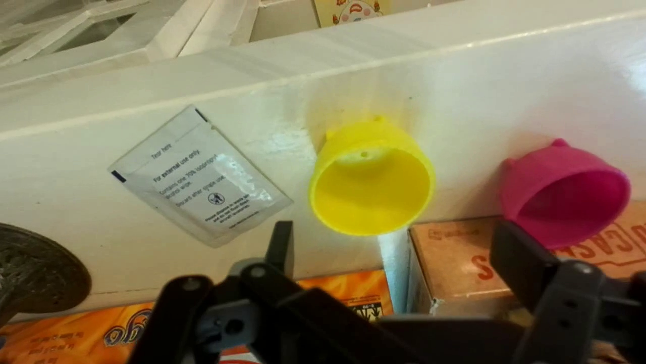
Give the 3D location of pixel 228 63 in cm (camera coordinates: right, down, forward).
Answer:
(-4.9, -6.1, 18.8)

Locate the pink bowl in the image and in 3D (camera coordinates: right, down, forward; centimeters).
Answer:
(559,192), at (13.3, 0.4, 21.1)

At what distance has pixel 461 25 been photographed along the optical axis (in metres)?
0.17

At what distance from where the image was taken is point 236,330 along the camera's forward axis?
0.12 metres

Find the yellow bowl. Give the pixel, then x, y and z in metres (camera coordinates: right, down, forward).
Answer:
[370,187], at (0.024, 0.002, 0.198)

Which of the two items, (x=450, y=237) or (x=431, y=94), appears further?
(x=450, y=237)

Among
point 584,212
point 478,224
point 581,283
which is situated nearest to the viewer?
point 581,283

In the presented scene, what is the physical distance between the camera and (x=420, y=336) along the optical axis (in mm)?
90

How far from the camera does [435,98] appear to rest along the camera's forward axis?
178mm

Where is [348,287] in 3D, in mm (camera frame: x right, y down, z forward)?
(16, 70, 251)

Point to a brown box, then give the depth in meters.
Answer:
[454, 253], 0.216 meters

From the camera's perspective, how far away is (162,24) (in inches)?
11.88

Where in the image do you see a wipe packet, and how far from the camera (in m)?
(202, 176), 0.197 m

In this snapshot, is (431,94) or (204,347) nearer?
(204,347)

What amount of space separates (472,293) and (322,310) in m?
0.13

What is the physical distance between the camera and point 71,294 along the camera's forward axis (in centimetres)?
25.2

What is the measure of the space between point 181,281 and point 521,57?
167 millimetres

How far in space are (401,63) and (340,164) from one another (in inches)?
2.42

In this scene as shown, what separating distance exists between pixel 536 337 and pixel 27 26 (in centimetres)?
63.2

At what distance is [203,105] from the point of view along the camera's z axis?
171 mm

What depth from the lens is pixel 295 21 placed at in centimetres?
53.4
